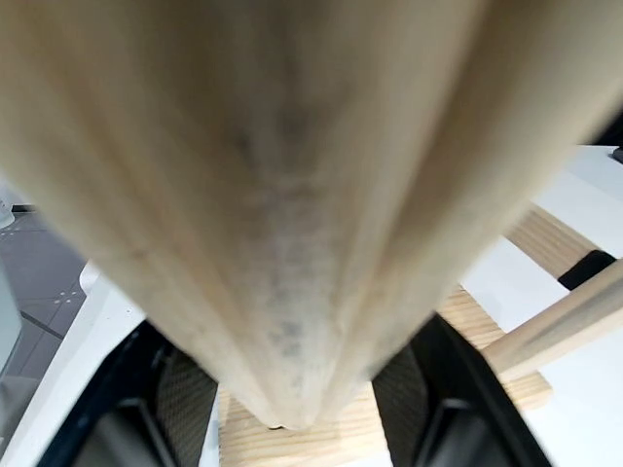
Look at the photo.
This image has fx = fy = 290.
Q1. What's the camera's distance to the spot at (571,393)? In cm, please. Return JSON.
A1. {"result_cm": 23.7}

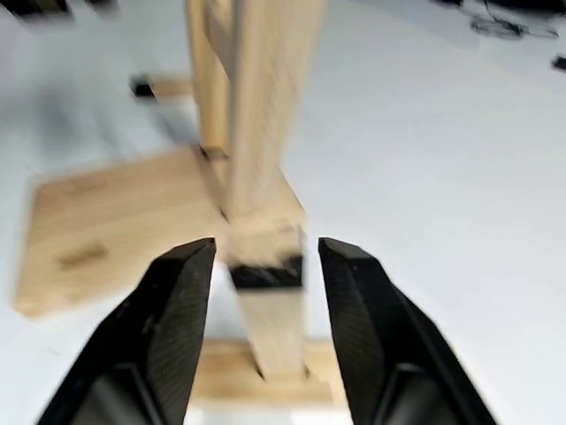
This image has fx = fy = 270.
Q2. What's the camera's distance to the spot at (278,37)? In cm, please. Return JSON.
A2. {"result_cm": 13.3}

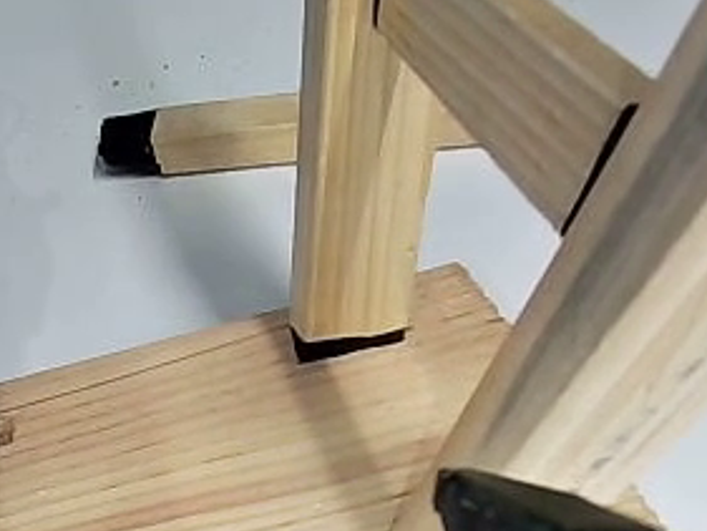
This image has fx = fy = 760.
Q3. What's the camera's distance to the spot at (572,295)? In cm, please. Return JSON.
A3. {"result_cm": 12.7}

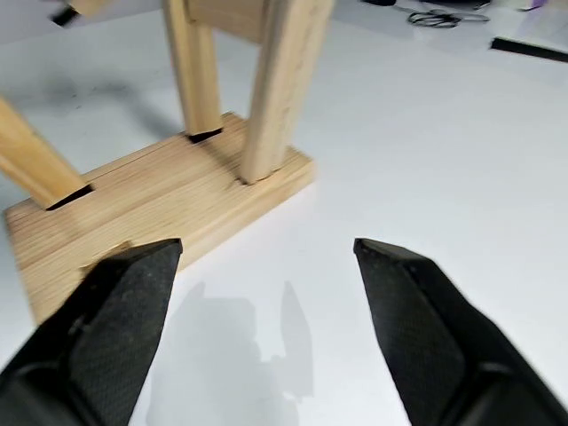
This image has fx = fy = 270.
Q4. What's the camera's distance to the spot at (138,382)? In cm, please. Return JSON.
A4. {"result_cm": 7.3}

